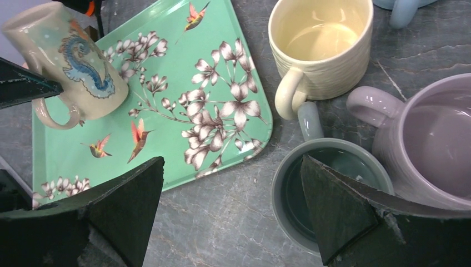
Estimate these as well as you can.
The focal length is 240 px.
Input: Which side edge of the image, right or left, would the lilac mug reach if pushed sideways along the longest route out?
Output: left
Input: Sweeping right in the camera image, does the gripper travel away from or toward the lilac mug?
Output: toward
